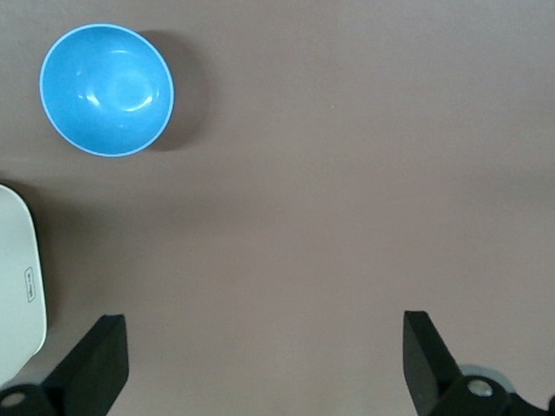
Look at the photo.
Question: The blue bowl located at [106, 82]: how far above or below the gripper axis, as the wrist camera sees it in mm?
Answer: 100 mm up.

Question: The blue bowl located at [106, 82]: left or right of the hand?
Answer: Left.

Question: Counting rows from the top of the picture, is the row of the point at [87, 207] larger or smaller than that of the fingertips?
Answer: Smaller.

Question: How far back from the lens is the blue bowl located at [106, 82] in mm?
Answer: 513 mm.

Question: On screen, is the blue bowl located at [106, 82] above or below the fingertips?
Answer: Above.

